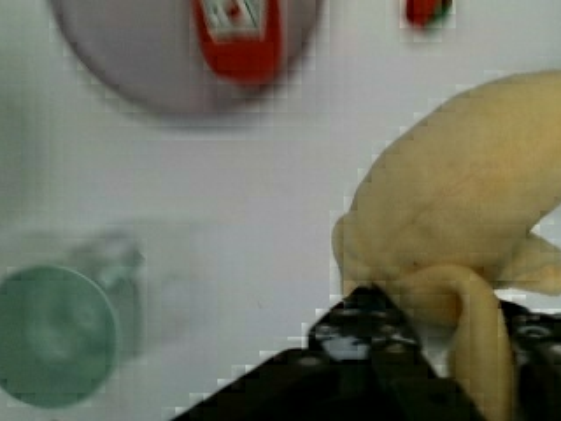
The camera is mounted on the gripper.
How far away does point (253, 218) sit from the point where this was shot? -> ~521 millimetres.
depth of point (198, 367) -> ~517 millimetres.
Compared with point (234, 392), is point (78, 120) farther from the camera? -> Yes.
What's the depth to point (177, 362)? -> ~518 millimetres.
Depth estimate for point (253, 260), please. -> ~519 millimetres.
